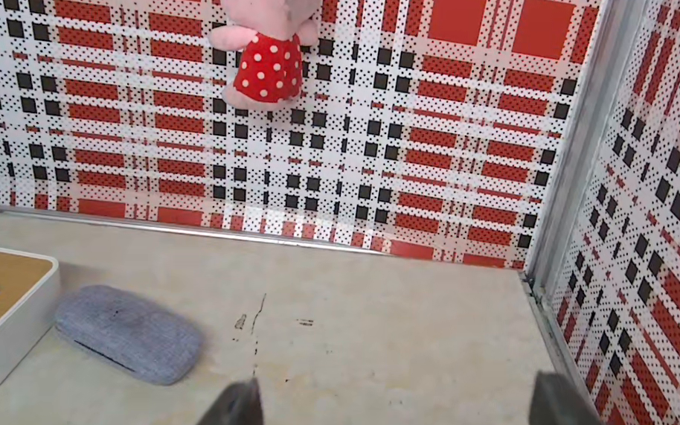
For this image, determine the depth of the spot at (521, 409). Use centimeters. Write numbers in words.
Fifty-six centimetres

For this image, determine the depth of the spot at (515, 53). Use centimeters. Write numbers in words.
Sixty-three centimetres

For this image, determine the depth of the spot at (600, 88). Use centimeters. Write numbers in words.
Sixty-two centimetres

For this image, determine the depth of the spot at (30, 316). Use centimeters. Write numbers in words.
Fifty-six centimetres

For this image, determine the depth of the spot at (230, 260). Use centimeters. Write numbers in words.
Seventy-two centimetres

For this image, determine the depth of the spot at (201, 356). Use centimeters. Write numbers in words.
Fifty-eight centimetres

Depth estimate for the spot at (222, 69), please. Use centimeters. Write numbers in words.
Sixty-eight centimetres

